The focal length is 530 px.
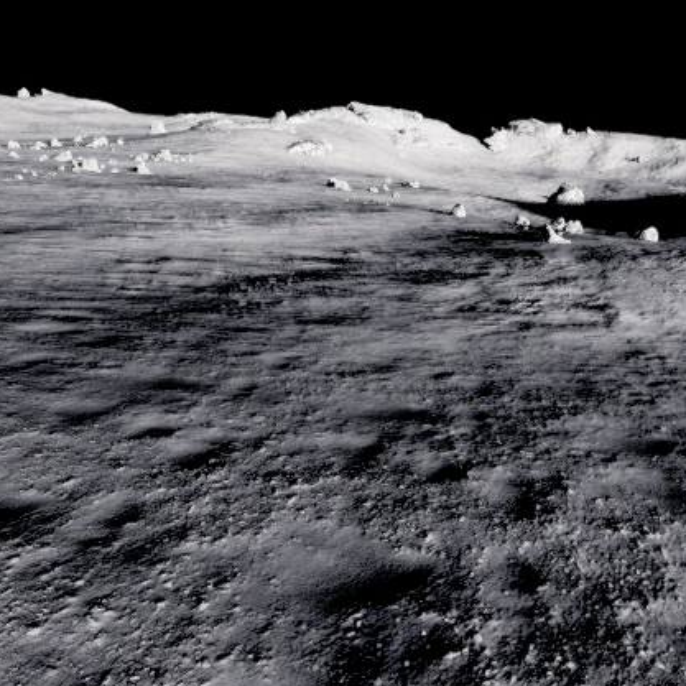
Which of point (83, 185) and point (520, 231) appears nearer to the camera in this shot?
point (520, 231)

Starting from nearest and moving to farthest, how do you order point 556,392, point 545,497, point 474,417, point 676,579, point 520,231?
1. point 676,579
2. point 545,497
3. point 474,417
4. point 556,392
5. point 520,231

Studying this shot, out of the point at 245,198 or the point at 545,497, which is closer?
the point at 545,497

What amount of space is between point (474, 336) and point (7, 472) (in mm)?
11443

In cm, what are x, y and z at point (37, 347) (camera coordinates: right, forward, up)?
(-617, 1092, -6)

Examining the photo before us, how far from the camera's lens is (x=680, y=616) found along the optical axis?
4835mm

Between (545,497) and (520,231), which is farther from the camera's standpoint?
(520,231)

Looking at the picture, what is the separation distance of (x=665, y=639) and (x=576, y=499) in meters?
2.21

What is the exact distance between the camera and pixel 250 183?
6354cm

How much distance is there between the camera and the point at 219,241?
27.4 m

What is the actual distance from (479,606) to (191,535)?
9.38 ft

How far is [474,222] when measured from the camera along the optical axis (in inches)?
1743

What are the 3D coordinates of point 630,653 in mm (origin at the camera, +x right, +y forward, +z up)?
(2363, 4388, -2529)

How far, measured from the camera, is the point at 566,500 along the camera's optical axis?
261 inches

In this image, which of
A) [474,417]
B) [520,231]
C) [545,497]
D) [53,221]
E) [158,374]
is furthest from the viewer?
[520,231]

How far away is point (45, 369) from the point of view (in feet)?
32.2

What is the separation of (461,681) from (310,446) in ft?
12.9

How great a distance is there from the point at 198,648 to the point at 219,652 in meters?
0.17

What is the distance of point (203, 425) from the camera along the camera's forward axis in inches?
314

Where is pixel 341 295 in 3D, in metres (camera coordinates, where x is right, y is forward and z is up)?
(-0.03, 18.33, 1.71)

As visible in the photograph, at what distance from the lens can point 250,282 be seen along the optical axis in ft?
62.1

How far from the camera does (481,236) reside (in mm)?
36190

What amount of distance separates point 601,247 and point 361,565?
99.9 feet
